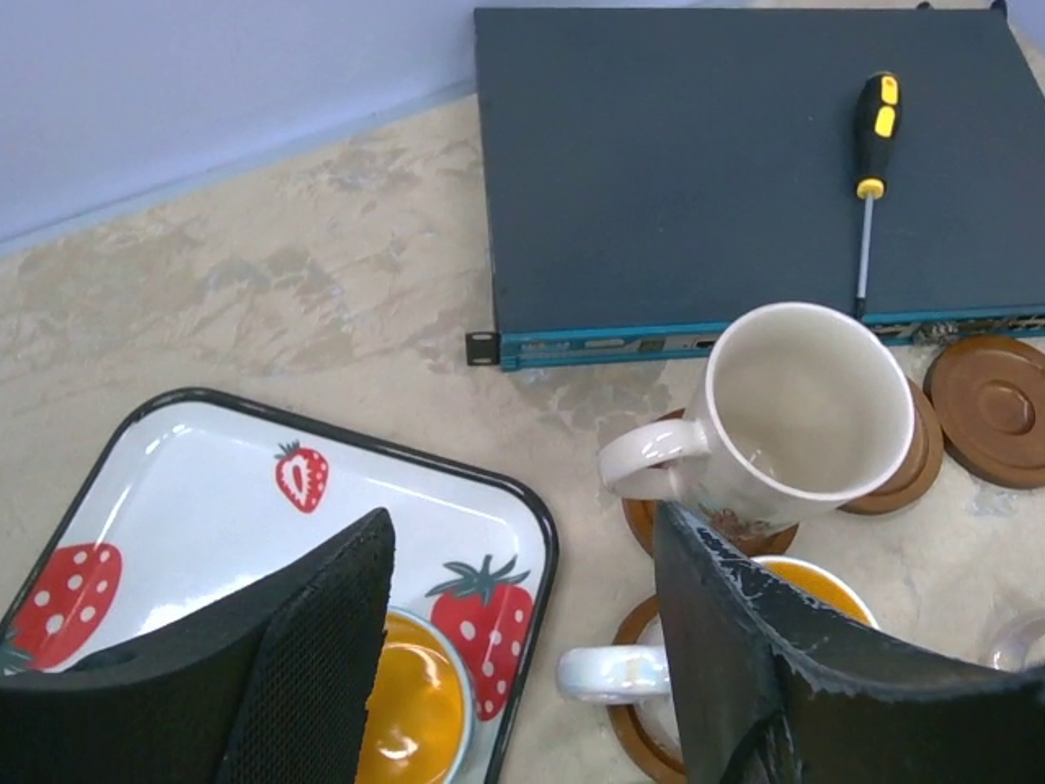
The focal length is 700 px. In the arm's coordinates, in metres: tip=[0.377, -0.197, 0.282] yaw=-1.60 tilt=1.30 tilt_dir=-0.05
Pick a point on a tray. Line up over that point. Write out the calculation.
Tray: pixel (196, 513)
Where the gripper would land: (511, 660)
Gap right in the image ≈ -0.182 m
Gap up in the image ≈ 0.076 m
Image right, in the arm's axes = (cos(yaw), sin(yaw)) = (cos(-1.60), sin(-1.60)) = (-0.029, -1.000)
Image up, in the arm's axes = (-sin(yaw), cos(yaw)) = (1.000, -0.029)
Move = gap right × image right + gap up × image up = -0.182 × (-0.029, -1.000) + 0.076 × (1.000, -0.029) = (0.081, 0.180) m
Target = tip + move = (0.377, -0.197) + (0.081, 0.180) = (0.458, -0.017) m
Distance to move = √(0.081² + 0.180²) = 0.197 m
Lined up before moving (within 0.02 m)? 0.197 ≥ 0.02, so no
